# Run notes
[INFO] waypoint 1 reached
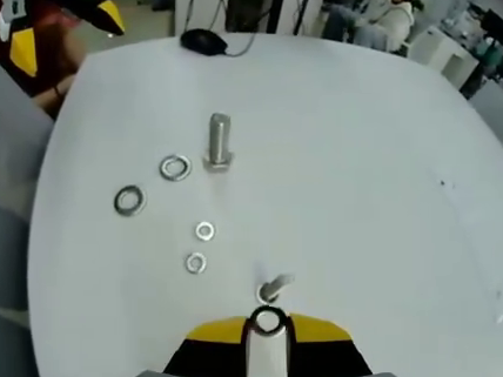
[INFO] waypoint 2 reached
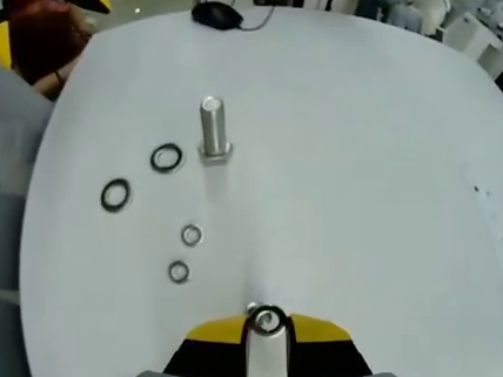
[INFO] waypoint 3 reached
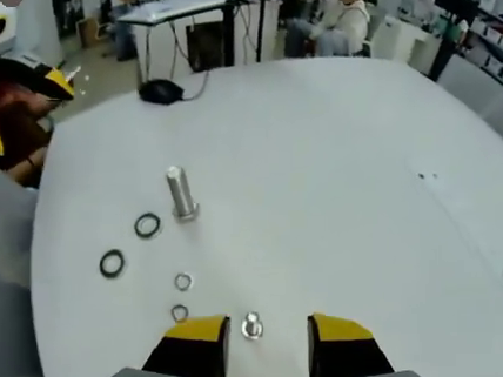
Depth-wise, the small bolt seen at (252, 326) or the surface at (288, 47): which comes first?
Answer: small bolt seen at (252, 326)
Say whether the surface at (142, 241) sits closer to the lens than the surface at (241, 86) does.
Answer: yes
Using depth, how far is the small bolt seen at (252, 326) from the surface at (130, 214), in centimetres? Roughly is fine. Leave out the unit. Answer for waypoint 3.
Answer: 20
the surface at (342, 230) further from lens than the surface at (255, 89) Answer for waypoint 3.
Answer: no
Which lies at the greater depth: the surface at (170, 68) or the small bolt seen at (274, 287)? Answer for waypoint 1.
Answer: surface at (170, 68)
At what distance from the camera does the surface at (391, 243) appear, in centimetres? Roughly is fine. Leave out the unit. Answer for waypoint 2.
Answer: 21
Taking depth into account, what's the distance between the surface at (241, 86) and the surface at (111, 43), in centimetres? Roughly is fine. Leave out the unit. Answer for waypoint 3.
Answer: 448
